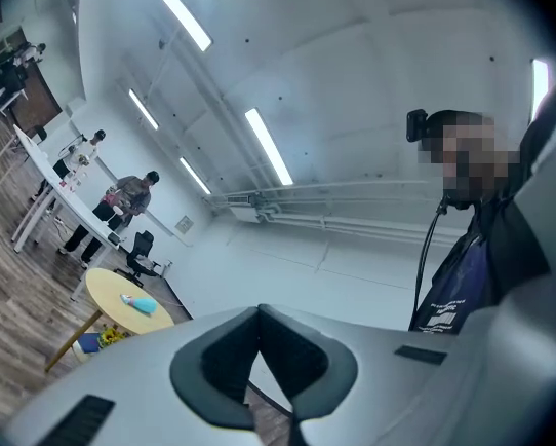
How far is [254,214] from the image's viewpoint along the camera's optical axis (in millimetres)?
3951

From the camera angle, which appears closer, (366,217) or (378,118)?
(378,118)

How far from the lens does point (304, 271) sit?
9.329 feet

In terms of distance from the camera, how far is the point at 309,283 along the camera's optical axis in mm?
2653

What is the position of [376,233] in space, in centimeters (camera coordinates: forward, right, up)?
(233.4, 161.5, -17.0)

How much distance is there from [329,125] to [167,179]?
505.7cm

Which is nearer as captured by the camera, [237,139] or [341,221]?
[341,221]

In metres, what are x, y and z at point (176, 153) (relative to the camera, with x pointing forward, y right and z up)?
(4.208, -3.266, 2.315)

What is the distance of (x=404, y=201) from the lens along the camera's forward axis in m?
2.48

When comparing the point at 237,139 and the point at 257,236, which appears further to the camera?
the point at 257,236

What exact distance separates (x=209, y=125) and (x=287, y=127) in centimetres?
189.2

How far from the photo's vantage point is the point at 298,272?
2.88m

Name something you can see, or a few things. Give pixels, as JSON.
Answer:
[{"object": "table", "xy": [117, 287]}]

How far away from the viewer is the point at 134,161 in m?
3.46

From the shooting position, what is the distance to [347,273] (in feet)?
8.11

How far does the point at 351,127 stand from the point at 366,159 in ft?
2.11

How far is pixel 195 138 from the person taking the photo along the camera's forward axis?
3598mm

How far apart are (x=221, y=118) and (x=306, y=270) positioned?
11.372ft
